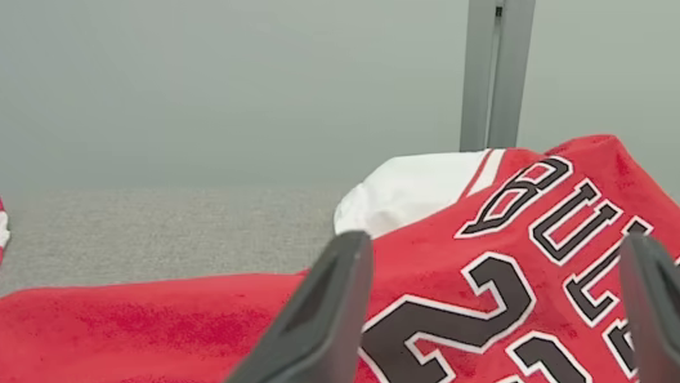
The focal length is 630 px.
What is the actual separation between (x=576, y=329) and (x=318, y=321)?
231 millimetres

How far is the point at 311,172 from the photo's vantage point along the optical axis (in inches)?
31.99

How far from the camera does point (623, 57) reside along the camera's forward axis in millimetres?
744

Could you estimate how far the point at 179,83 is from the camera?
76.2cm

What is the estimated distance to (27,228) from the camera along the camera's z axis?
43.9cm

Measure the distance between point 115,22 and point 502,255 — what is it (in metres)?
0.59

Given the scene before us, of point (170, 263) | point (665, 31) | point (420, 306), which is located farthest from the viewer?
point (665, 31)

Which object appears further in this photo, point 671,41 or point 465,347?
point 671,41

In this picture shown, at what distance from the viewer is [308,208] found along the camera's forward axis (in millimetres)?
446

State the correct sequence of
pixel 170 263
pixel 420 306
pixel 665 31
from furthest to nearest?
pixel 665 31 → pixel 170 263 → pixel 420 306

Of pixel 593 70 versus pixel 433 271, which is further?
pixel 593 70

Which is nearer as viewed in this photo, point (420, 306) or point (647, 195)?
point (420, 306)

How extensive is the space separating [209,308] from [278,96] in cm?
50.7

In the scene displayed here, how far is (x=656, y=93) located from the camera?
30.07 inches

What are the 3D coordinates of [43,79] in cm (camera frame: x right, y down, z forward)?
(-31.5, -12.1, 76.1)

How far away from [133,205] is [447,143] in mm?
431

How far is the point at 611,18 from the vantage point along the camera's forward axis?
0.72 m

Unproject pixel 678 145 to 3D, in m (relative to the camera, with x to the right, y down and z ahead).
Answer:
(0.463, -0.067, 0.795)

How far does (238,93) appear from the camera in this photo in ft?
2.52

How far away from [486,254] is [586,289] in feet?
0.20

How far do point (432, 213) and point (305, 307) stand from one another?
0.864 feet

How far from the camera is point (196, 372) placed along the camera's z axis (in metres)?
0.28

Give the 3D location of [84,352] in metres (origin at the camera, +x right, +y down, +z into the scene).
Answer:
(-0.107, 0.069, 0.292)
